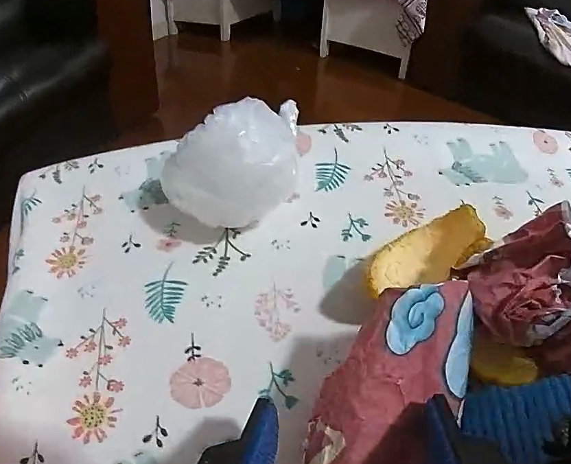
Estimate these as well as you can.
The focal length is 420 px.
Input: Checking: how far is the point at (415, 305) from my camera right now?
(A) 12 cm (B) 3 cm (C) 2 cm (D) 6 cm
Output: A
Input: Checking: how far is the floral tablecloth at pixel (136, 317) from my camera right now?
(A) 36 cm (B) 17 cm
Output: B
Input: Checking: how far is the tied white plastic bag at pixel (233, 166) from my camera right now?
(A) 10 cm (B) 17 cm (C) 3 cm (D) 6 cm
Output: B
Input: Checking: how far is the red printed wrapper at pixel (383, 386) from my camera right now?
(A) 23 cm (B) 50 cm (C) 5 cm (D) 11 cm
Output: D
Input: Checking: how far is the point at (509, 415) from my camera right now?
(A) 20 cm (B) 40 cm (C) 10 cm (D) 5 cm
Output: C
